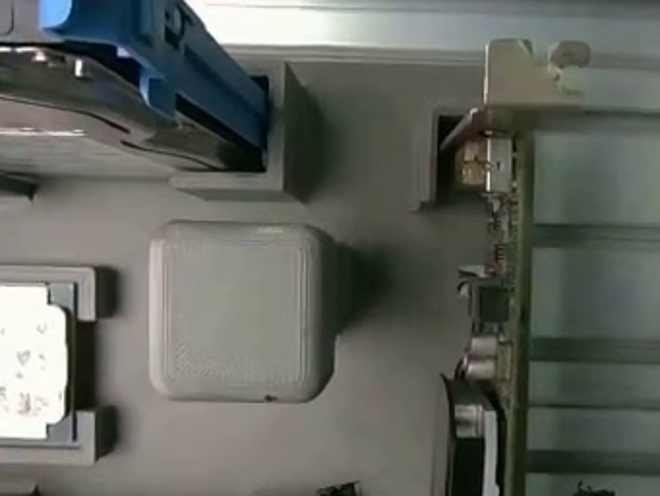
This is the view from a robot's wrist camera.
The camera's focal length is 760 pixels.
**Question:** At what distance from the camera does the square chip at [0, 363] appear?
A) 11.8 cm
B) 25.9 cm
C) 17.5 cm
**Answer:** B

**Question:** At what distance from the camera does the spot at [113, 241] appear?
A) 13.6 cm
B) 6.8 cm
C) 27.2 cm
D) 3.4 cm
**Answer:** C

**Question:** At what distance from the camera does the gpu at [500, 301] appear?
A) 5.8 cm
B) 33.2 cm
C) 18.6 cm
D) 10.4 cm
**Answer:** C

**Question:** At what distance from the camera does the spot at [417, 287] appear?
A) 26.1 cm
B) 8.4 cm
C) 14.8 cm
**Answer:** A

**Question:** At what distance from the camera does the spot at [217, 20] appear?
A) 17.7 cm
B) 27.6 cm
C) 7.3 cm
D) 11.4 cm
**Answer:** B

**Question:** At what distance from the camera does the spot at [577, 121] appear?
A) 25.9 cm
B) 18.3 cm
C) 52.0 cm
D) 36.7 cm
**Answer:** A

